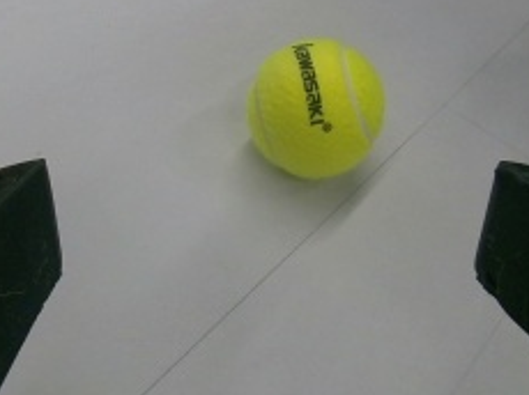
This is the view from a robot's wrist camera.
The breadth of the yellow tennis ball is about 6.1 cm.
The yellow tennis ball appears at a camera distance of 21.7 cm.
